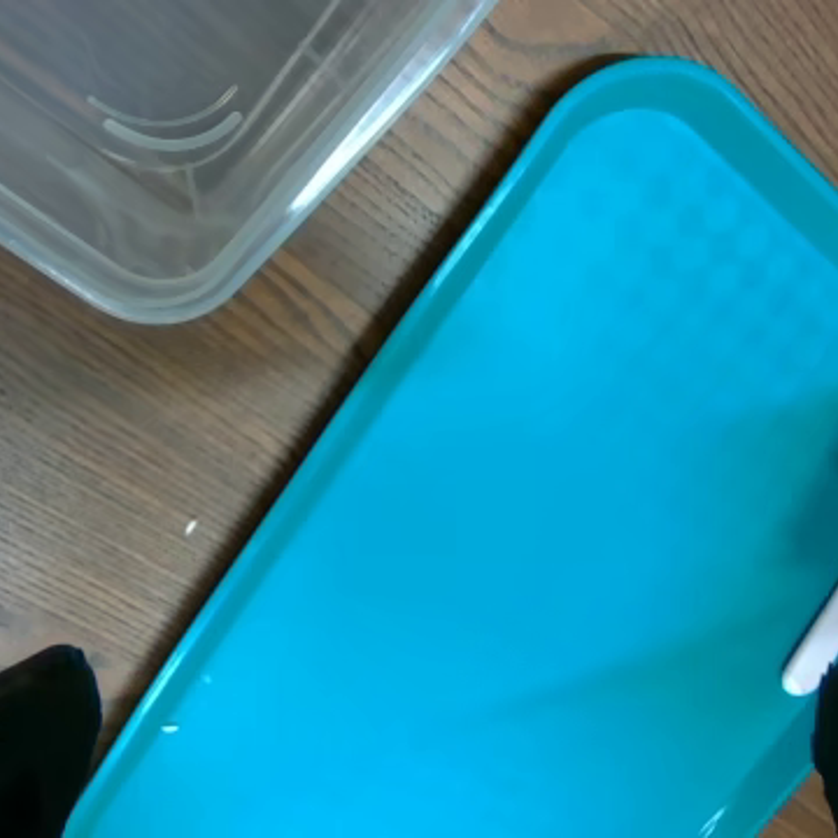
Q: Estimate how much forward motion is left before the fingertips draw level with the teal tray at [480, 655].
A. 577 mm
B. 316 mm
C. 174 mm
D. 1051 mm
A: C. 174 mm
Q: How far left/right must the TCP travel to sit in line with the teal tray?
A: right: 10 mm
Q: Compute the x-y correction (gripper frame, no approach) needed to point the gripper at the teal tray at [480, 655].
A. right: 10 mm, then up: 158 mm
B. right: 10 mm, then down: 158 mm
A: B. right: 10 mm, then down: 158 mm
